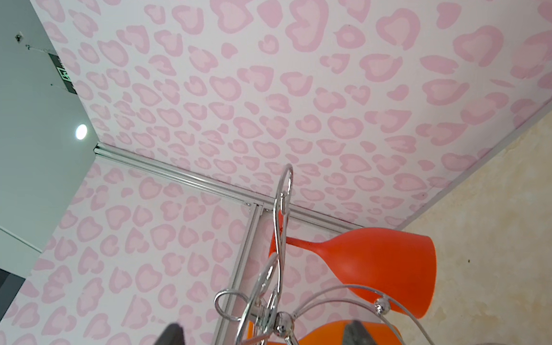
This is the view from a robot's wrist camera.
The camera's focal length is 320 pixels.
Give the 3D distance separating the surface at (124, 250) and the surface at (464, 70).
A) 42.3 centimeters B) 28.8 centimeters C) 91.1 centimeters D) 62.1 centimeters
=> C
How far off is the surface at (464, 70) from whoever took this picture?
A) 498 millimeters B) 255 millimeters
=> A
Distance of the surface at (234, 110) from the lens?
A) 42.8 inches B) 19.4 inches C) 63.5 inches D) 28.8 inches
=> D
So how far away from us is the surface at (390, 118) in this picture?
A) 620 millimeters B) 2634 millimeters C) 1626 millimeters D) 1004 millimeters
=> A
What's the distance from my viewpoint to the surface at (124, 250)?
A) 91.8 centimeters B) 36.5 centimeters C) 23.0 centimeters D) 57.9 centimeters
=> A
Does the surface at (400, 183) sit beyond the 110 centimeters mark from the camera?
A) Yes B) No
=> B
